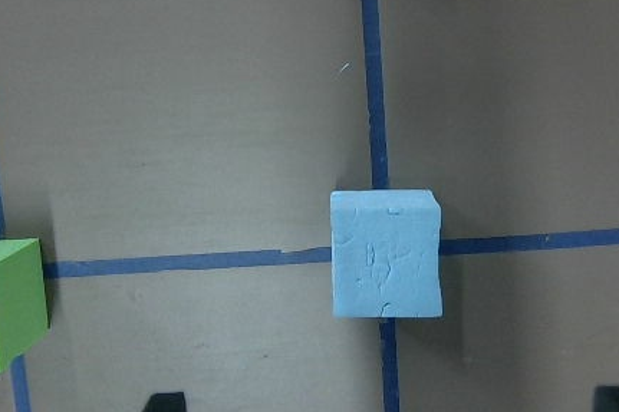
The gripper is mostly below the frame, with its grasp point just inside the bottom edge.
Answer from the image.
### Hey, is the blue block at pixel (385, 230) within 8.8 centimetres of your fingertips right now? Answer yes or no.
no

